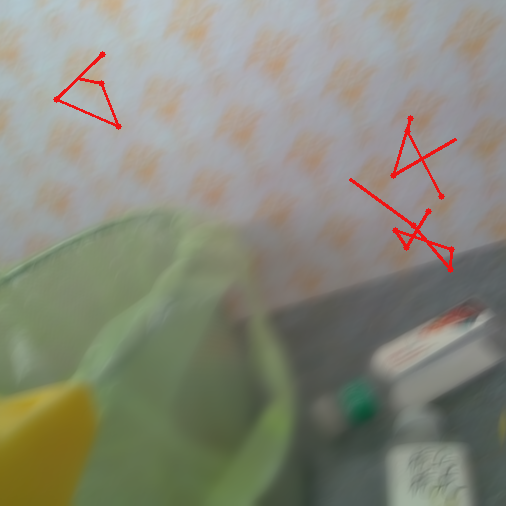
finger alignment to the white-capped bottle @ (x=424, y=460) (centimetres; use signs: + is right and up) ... (10, -22)
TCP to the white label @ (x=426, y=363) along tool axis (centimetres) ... 24
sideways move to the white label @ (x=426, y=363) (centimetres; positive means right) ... 12
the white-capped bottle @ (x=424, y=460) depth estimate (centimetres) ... 33
